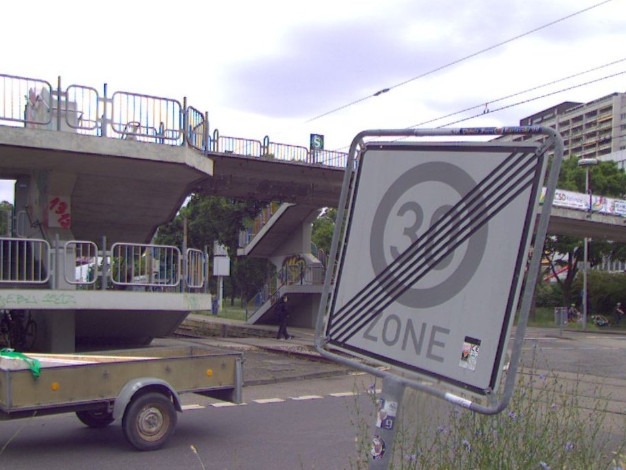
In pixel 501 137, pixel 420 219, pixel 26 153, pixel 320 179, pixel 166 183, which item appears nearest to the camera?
pixel 501 137

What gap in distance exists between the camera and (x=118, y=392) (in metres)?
6.34

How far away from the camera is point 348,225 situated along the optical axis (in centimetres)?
274

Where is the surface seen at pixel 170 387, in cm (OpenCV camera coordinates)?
(-149, 153, 677)

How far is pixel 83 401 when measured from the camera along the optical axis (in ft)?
20.5

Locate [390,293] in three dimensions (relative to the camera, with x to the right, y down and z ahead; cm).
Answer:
(29, 21, 255)

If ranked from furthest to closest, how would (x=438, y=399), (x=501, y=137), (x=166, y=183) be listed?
1. (x=166, y=183)
2. (x=438, y=399)
3. (x=501, y=137)

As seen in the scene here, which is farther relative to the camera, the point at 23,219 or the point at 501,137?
the point at 23,219

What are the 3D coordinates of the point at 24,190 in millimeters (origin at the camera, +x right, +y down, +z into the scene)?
(-7923, -1179, 17757)

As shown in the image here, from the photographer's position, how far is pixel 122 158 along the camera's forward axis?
13.4 meters

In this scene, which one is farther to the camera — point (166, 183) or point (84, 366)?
point (166, 183)

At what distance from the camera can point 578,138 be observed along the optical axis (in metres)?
2.24

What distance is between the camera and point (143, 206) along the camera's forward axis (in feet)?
54.3

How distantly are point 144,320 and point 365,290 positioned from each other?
14155 mm

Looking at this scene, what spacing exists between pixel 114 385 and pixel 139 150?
7.55 m

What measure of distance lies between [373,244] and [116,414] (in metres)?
5.84

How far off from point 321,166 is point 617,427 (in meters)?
17.6

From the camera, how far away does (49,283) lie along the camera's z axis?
1202 centimetres

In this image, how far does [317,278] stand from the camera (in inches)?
112

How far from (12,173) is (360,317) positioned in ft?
72.2

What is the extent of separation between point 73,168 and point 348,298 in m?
13.1

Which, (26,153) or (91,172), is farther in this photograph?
(91,172)

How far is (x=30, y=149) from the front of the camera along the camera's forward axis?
1261cm
